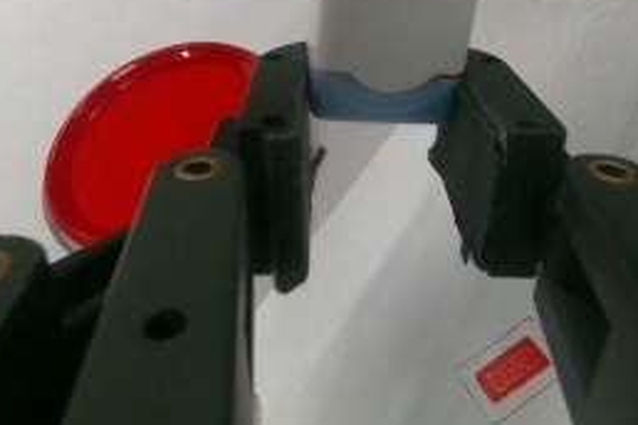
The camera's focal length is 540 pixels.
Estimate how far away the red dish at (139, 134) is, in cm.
15.9
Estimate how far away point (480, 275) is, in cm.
12.9
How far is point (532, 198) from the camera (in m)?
0.080
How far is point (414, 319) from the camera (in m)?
0.126
